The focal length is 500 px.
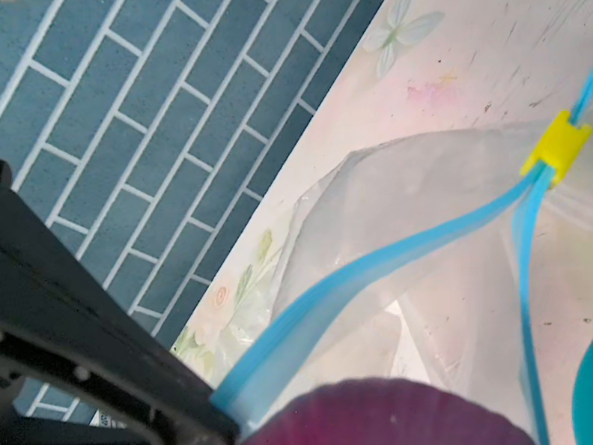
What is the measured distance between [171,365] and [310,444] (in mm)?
39

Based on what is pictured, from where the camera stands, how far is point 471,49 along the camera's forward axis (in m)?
0.428

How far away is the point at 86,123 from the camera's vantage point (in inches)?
22.66

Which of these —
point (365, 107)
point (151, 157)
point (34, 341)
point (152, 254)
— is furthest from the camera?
point (152, 254)

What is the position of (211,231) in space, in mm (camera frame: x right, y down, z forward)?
(-100, 14, 667)

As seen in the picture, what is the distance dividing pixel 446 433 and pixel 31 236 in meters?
0.088

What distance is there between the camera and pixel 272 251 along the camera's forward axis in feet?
1.806

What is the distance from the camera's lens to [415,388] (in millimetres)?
81

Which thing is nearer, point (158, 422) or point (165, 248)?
point (158, 422)

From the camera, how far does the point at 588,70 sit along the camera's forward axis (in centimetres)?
32.1

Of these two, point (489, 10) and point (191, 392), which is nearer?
point (191, 392)

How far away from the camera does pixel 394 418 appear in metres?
0.076

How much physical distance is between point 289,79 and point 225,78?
7.7 cm

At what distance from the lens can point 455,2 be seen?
474 millimetres

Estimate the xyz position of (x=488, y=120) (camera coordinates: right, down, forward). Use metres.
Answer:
(0.150, -0.073, 0.377)

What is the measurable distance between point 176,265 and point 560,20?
49.8 centimetres

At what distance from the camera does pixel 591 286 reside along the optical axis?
0.259 m

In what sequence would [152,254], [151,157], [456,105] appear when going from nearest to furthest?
[456,105] < [151,157] < [152,254]

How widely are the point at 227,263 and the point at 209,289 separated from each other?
3.9 centimetres

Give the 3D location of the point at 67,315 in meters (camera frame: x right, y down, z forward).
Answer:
(-0.041, 0.016, 0.100)

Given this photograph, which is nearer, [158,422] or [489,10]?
[158,422]

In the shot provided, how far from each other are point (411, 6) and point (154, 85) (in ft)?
0.937

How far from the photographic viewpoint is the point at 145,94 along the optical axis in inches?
23.10
